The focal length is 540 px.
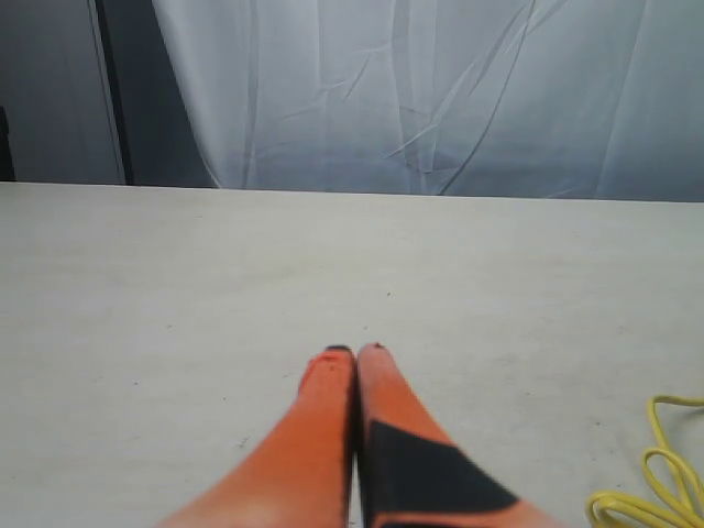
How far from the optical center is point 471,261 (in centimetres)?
56.8

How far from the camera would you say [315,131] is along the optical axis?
0.769 m

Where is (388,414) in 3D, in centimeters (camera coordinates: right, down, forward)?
(0.6, 2.8, 8.7)

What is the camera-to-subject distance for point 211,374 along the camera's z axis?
0.404 metres

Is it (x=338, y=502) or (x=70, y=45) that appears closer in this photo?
(x=338, y=502)

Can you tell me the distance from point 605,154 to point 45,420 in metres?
0.742

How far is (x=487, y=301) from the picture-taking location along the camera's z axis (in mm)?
501

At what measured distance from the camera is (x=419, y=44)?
2.332ft

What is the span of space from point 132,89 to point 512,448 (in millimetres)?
927

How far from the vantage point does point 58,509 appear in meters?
0.305

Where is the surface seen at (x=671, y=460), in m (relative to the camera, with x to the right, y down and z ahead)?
(0.186, 0.129, 0.318)

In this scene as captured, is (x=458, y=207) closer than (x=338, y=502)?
No

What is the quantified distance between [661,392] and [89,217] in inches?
23.11

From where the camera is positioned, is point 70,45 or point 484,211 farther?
point 70,45

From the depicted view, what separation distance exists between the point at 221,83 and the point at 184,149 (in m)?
0.339

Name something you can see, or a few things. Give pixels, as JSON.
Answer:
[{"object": "yellow cable", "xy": [660, 484]}]

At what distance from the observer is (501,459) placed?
0.347 metres

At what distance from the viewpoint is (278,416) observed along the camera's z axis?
37.0 centimetres
